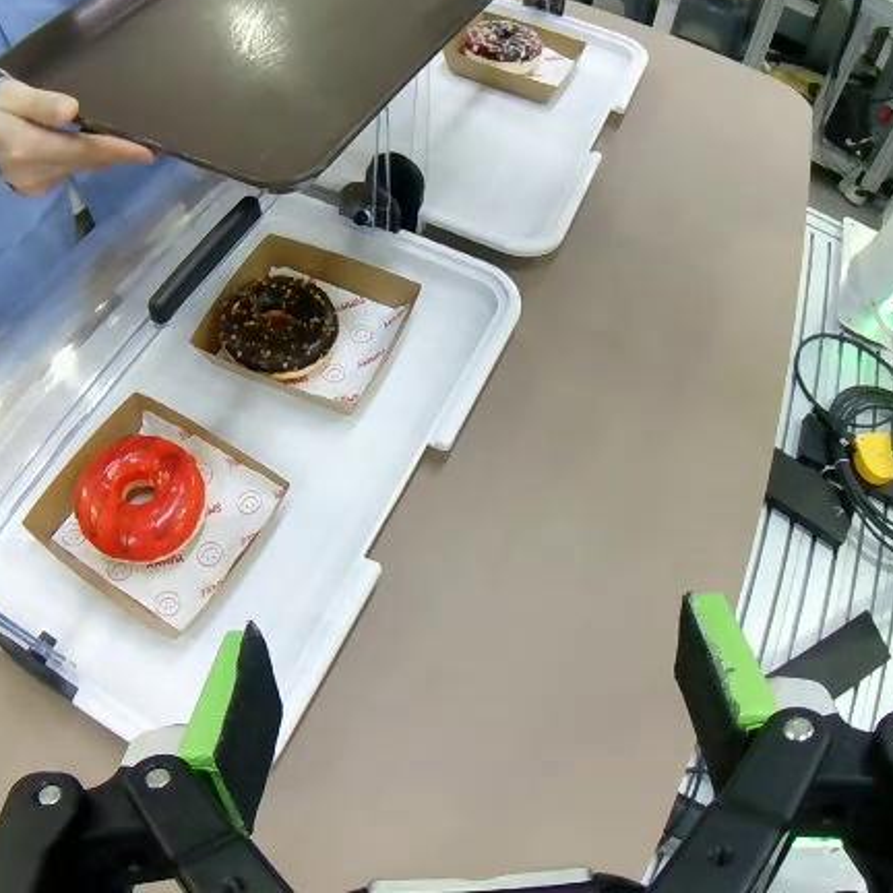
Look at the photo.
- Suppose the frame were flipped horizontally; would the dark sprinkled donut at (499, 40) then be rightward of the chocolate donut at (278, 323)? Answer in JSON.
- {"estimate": "no"}
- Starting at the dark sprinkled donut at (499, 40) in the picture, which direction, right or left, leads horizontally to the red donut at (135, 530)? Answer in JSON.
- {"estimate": "left"}
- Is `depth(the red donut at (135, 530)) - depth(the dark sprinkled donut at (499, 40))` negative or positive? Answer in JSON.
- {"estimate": "negative"}
